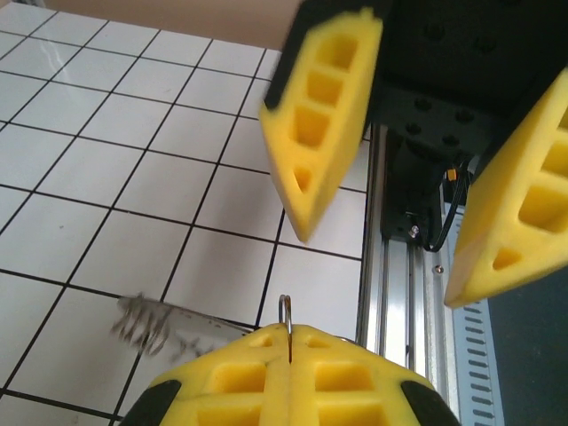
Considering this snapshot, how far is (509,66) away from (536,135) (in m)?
0.040

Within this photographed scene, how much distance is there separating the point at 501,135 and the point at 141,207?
38.4 centimetres

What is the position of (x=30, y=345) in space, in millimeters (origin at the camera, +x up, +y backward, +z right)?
(-121, -321, -232)

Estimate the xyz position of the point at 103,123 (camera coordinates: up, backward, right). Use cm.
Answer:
(12.9, -49.2, -25.2)

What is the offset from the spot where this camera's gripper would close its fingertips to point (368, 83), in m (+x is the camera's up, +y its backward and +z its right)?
(0.075, -0.015, 0.026)

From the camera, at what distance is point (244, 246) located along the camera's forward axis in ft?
1.300

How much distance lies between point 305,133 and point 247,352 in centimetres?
6.3

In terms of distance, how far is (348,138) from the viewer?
4.25 inches

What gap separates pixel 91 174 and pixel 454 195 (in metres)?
0.444

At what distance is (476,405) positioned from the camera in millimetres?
318

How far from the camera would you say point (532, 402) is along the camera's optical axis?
324 mm

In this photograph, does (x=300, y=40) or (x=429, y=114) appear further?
(x=429, y=114)

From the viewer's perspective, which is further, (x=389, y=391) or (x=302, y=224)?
(x=302, y=224)

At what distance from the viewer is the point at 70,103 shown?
1.676ft

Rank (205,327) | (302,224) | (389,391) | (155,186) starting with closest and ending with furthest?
(389,391) < (302,224) < (205,327) < (155,186)

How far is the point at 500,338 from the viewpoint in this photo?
35.6cm

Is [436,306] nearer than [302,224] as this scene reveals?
No

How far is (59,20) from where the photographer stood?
24.96 inches

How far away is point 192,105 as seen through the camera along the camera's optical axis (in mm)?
527

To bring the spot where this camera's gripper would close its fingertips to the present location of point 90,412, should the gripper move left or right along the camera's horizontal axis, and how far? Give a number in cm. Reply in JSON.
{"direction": "left", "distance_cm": 16.4}

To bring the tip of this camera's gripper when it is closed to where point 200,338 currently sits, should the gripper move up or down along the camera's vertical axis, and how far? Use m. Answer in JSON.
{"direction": "down", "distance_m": 0.084}

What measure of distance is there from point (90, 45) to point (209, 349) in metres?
0.561

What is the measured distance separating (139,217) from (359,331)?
275mm

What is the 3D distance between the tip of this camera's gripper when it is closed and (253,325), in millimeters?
265

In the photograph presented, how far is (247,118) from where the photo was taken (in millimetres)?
518

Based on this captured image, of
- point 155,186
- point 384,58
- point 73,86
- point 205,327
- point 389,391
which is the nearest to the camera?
point 389,391

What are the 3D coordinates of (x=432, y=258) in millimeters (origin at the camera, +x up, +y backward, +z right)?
(-50, -403, 173)
